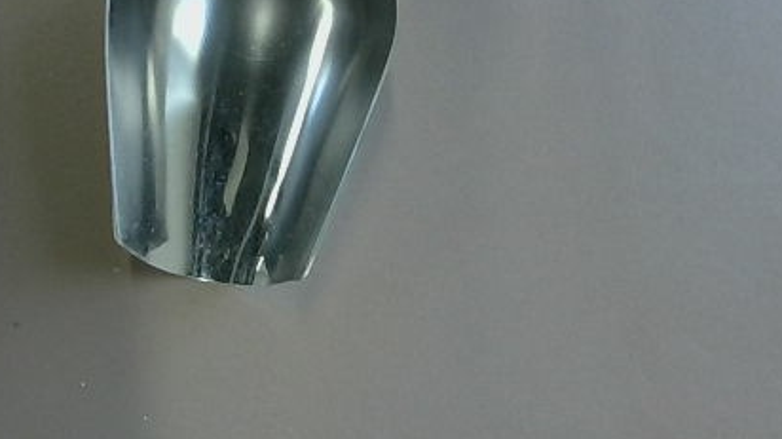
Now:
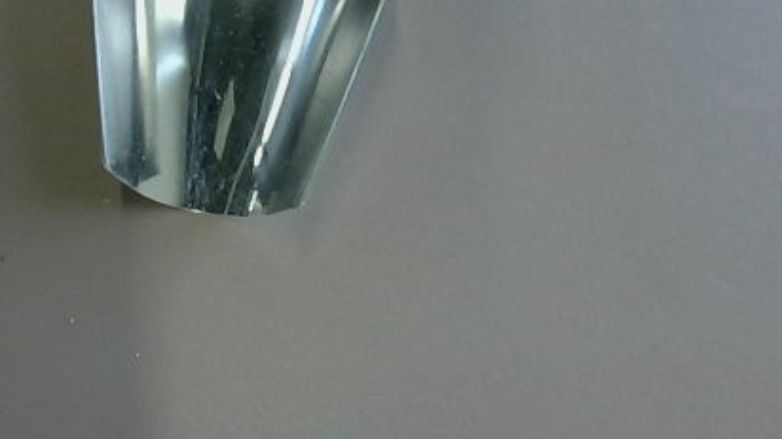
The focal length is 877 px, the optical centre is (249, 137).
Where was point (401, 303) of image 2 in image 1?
[398, 367]
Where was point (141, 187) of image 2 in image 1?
[150, 257]
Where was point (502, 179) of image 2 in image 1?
[493, 248]
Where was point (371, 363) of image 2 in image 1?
[369, 426]
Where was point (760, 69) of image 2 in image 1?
[736, 144]
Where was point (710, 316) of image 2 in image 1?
[694, 380]
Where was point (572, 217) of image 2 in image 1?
[560, 285]
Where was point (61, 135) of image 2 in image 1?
[73, 205]
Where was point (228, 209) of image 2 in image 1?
[233, 278]
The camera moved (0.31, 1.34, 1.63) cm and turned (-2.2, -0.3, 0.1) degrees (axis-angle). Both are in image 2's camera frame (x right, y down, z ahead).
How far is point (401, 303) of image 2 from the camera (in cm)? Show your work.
In image 1: (398, 367)
Lens distortion: small
Corrected for the turn = (398, 367) rotated by (2.2, 0.3, -0.1) degrees = (402, 331)
Parallax in y = 331 - 303 = 28 px
Pixels from centre = 331 - 137 = 194 px
Depth = (focal length * move down - pixels from centre * move ahead) / parallax = (877 * 1.34 - 194 * 1.63) / 28 = (1175.18 - 316.22) / 28 = 858.96 / 28 = 30.7 cm
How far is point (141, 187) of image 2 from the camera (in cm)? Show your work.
In image 1: (150, 257)
Lens distortion: small
Corrected for the turn = (150, 257) rotated by (2.2, 0.3, -0.1) degrees = (155, 223)
Parallax in y = 223 - 187 = 36 px
Pixels from centre = 223 - 137 = 86 px
Depth = (focal length * move down - pixels from centre * move ahead) / parallax = (877 * 1.34 - 86 * 1.63) / 36 = (1175.18 - 140.18) / 36 = 1035 / 36 = 28.8 cm
